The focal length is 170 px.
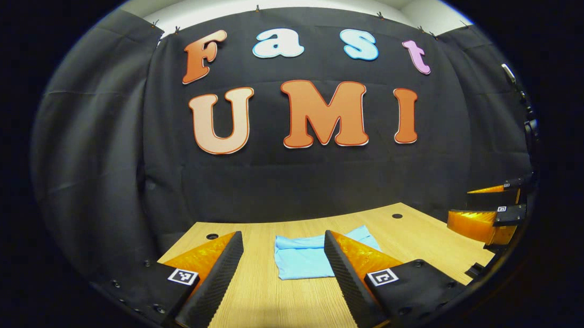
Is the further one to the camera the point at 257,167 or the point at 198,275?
the point at 257,167

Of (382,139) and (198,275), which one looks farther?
(382,139)

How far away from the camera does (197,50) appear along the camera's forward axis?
57.3 centimetres

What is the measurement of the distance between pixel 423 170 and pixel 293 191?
691 mm

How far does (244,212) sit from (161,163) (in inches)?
18.57

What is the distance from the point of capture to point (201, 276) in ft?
0.222

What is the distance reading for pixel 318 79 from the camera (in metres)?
0.605

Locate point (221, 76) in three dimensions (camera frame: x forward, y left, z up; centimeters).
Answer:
(60.6, 30.2, 43.5)

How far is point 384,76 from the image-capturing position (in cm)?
59.4

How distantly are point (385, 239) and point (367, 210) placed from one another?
0.929 ft

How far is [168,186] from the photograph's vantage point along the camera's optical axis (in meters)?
0.639

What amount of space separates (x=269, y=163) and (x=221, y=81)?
45.7 centimetres

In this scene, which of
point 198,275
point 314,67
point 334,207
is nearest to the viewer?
point 198,275

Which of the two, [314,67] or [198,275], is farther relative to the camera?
[314,67]

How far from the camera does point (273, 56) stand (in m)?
0.584

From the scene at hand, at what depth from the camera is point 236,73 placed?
0.603 metres

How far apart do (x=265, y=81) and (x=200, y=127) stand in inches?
13.96

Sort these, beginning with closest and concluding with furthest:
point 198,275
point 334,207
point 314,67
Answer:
point 198,275 → point 314,67 → point 334,207

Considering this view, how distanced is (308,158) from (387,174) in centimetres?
39.1

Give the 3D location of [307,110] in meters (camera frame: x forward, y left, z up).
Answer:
(0.630, -0.062, 0.235)

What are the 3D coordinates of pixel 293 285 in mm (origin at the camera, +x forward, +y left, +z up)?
(329, -9, -351)

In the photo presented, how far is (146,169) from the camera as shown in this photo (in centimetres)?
59.2

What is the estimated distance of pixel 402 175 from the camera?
0.712 metres
